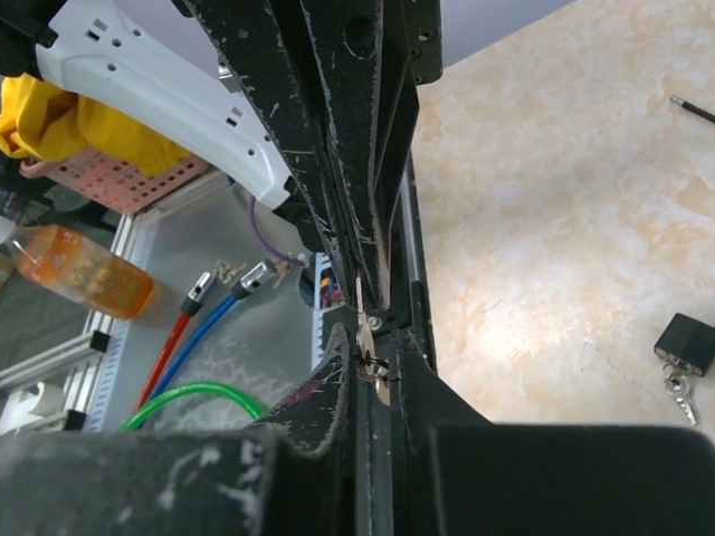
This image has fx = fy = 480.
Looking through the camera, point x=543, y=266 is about 41.2 centimetres away.
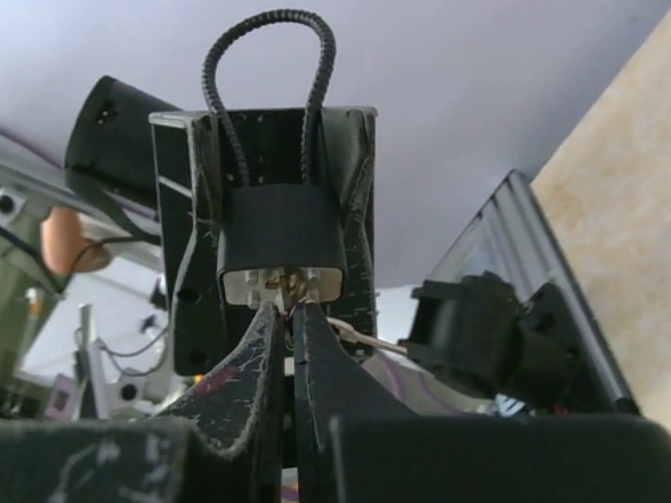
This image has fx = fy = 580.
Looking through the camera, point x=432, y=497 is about 3.2 centimetres away.
